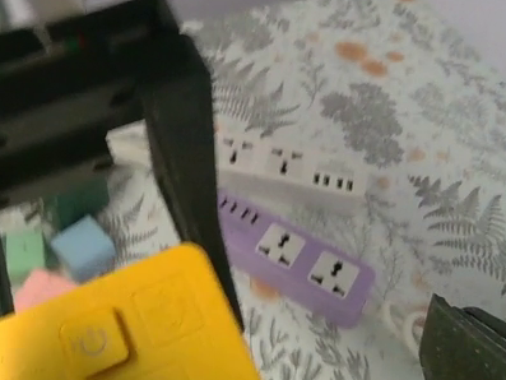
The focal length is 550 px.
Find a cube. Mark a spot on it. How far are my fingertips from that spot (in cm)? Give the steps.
Where the fingertips would meet: at (191, 343), depth ≈ 9.5 cm
Cube: at (82, 246), depth ≈ 48.0 cm
Forward = object depth - fingertip depth = 48.0 - 9.5 = 38.5 cm
Right of the fingertips ≈ -8.8 cm
Down from the fingertips ≈ 5.2 cm
Total distance = √(forward² + right² + down²) = √(38.5² + (-8.8)² + 5.2²) = 39.8 cm
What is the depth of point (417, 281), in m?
0.482
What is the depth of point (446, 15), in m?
0.731
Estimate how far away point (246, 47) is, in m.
0.700
